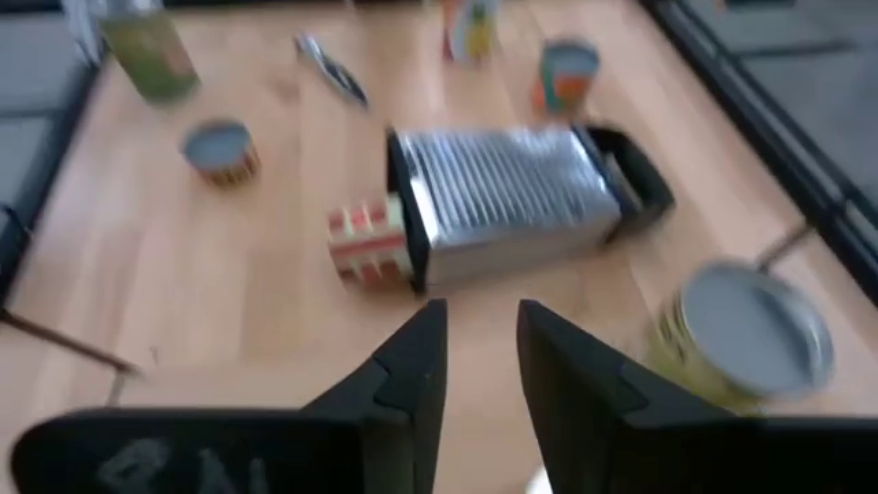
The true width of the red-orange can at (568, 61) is 5.9 centimetres.
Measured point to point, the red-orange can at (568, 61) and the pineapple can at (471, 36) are 12.3 centimetres apart.
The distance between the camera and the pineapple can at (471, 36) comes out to 52.1 centimetres.
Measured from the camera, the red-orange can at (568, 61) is 46.8 centimetres away.
